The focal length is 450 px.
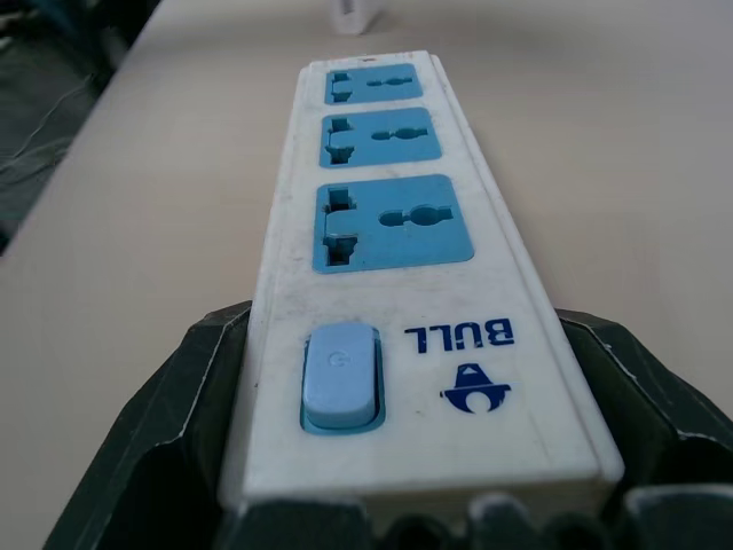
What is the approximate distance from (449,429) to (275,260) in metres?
0.048

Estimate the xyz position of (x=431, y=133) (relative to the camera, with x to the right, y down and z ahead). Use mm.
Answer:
(20, -40, 126)

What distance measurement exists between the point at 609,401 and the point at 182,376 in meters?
0.063

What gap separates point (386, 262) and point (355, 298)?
1.0 cm

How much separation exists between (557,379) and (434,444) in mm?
21

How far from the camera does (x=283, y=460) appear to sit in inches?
2.47

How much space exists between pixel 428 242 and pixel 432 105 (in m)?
0.066

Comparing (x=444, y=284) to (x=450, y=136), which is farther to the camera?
(x=450, y=136)

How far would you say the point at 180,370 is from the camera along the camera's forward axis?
0.215 ft

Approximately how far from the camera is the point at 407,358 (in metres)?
0.073

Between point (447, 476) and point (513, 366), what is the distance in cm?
2.0

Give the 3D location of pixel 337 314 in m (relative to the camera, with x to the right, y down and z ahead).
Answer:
(-0.004, 0.007, 0.080)

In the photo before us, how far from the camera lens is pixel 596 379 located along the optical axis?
0.230 ft

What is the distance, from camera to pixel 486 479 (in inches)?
2.38

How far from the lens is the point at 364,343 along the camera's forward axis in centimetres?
7.3

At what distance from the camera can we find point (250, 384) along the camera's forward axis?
7.2 cm

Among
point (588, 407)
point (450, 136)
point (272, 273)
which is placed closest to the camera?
point (588, 407)

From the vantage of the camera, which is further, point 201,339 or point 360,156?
point 360,156

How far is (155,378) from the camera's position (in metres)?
0.065

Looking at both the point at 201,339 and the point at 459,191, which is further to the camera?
the point at 459,191

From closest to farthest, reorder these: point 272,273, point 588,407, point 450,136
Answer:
point 588,407
point 272,273
point 450,136

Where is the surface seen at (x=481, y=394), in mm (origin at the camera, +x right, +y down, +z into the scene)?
(18, 18, 67)

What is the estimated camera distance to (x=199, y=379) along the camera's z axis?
64 mm
